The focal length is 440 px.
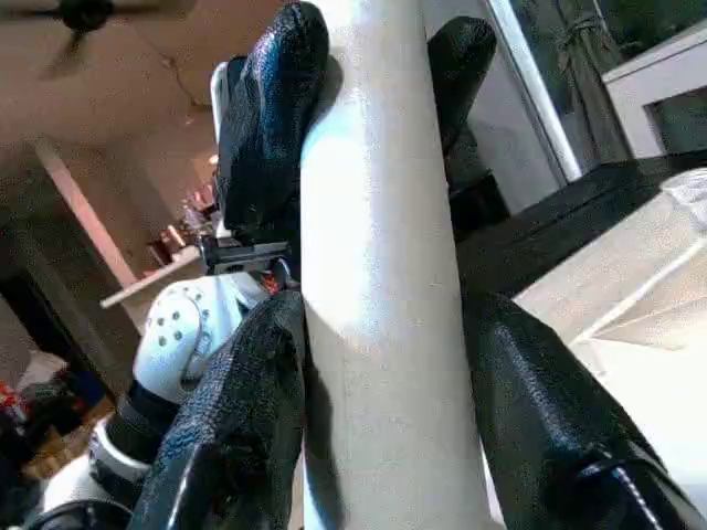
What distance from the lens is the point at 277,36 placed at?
0.348 ft

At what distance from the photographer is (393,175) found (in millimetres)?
105

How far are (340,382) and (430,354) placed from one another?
0.020 meters

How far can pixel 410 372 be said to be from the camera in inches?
3.62

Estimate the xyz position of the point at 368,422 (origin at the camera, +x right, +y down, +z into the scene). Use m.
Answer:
(0.004, 0.031, 0.088)

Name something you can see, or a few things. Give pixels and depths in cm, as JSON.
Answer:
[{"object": "tube", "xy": [381, 277], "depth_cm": 9.9}]

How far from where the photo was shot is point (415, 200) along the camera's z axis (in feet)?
0.346

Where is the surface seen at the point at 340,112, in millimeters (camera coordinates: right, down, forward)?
(-3, -41, 112)

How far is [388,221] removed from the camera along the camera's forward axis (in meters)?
0.103

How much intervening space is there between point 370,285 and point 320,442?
3.5 centimetres

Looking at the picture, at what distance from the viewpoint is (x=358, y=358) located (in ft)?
0.305

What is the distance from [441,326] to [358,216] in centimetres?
3.2

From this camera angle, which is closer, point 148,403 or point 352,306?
point 352,306

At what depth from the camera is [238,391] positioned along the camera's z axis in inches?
2.72

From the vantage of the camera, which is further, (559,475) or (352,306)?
(352,306)

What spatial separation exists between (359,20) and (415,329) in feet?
0.284

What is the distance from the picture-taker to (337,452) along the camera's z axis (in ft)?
0.292
